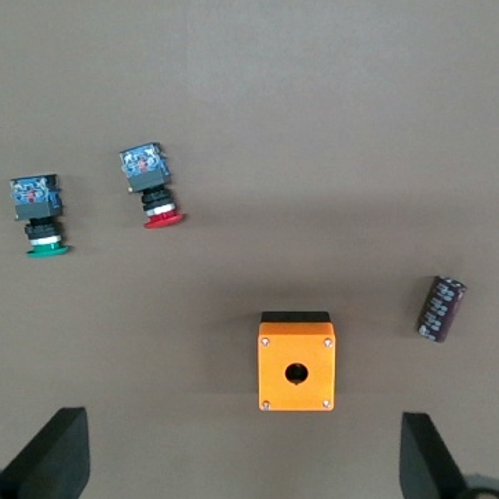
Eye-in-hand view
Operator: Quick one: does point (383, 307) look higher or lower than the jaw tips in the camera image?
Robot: higher
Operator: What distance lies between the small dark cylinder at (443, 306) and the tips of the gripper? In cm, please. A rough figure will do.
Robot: ~40 centimeters
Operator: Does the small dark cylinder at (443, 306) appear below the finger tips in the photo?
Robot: no
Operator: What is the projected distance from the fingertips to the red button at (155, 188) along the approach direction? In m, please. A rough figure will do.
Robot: ~0.35 meters
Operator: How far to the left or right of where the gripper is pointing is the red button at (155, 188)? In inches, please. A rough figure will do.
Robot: left by 4 inches
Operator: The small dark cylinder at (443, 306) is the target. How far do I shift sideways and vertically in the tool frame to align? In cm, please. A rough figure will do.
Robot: right by 17 centimeters; down by 6 centimeters
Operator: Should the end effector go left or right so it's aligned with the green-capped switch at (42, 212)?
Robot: left
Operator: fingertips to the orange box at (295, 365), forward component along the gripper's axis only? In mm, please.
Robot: ~351 millimeters
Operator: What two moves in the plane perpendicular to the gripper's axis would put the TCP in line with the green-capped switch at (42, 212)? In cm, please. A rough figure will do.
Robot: left by 22 centimeters; up by 4 centimeters
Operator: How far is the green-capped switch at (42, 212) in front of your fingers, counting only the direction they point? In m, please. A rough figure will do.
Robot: ~0.35 meters
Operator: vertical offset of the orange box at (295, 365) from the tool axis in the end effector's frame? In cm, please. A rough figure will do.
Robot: down by 11 centimeters
